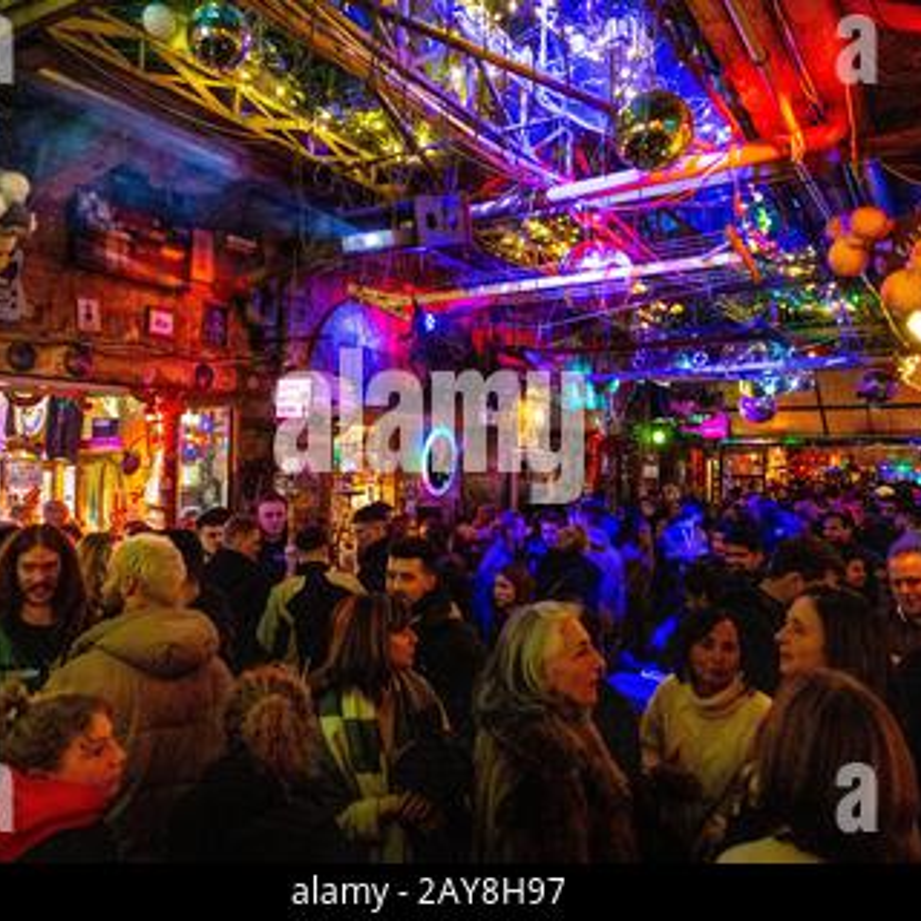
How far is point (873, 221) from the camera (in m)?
5.264
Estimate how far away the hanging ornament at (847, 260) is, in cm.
535.5
